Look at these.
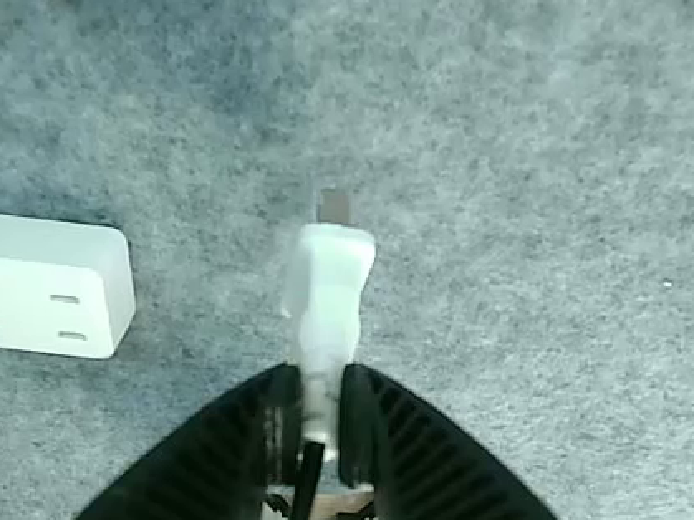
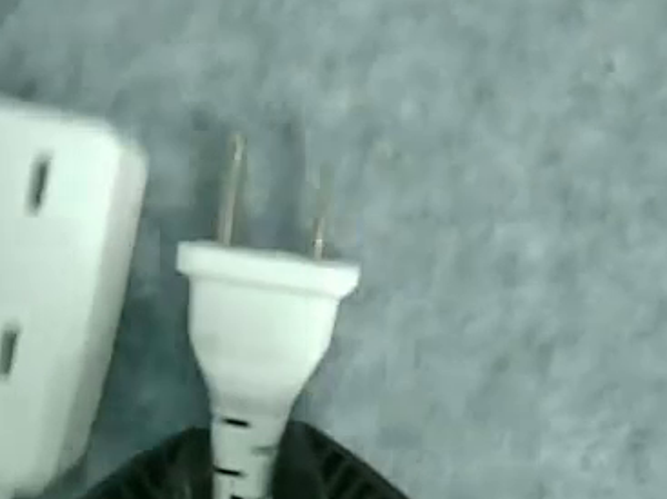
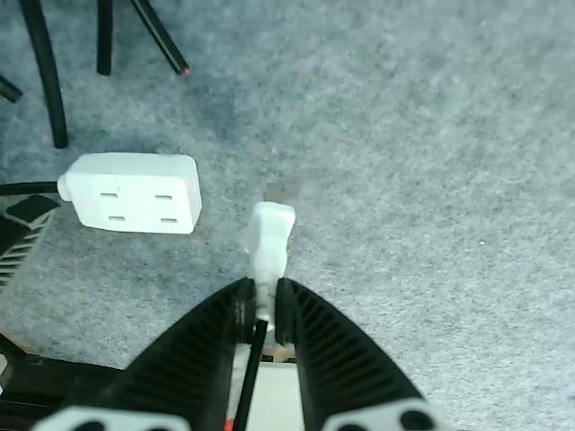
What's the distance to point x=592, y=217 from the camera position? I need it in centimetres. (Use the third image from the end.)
18 centimetres
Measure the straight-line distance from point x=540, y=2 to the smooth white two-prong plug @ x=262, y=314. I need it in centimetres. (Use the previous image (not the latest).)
7 centimetres
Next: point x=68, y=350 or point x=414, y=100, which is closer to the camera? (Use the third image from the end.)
point x=414, y=100
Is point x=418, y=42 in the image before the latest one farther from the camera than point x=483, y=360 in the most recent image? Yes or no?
no
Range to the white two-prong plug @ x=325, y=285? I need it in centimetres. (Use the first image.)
13 centimetres
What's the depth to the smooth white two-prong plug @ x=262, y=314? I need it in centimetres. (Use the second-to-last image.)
11 centimetres
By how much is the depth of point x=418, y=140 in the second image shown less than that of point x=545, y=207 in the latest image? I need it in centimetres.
5 centimetres
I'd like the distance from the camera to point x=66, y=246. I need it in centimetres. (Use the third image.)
20 centimetres
